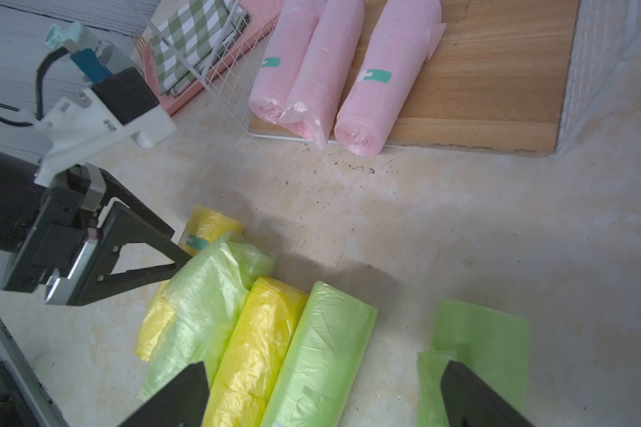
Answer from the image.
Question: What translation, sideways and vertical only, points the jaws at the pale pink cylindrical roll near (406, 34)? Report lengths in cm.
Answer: right 6.1; up 12.7

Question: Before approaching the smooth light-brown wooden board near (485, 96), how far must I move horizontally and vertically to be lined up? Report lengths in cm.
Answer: right 12.7; up 8.6

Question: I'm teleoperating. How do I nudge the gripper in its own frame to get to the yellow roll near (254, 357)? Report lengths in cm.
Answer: left 5.2; down 6.7; forward 5.6

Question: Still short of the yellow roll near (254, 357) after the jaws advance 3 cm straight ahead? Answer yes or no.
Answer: Yes

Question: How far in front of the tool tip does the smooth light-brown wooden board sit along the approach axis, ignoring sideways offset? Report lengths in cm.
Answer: 16.2

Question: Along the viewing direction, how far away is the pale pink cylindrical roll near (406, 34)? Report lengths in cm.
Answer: 19.7

